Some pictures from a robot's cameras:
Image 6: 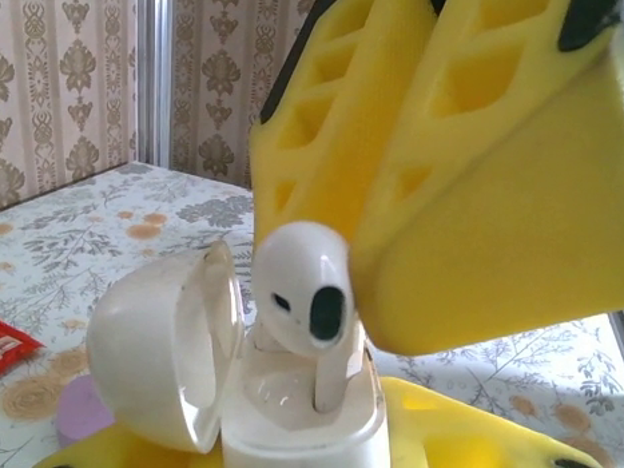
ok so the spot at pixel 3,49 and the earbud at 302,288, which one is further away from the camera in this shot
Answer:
the spot at pixel 3,49
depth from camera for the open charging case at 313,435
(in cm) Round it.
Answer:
6 cm
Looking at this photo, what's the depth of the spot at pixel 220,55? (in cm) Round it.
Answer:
80 cm
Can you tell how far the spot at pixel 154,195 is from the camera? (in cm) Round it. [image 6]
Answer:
73 cm
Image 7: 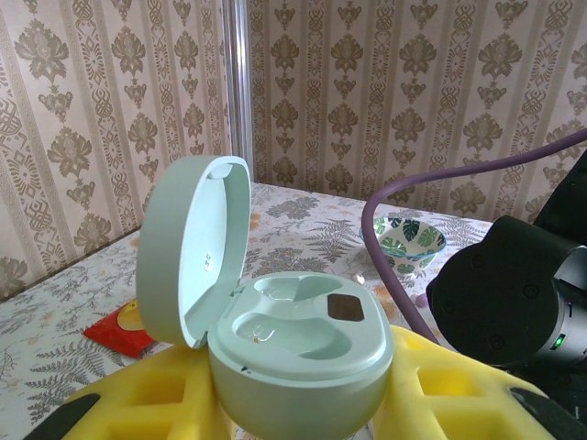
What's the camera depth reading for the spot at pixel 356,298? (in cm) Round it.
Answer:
9 cm
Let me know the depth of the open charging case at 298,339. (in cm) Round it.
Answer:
8 cm
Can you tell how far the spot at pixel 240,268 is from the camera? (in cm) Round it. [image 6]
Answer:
57 cm
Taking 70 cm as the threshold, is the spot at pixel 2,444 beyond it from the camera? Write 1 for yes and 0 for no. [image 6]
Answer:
0
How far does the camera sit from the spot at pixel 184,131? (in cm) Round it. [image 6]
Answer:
87 cm
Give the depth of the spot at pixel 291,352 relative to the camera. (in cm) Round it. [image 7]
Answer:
7 cm
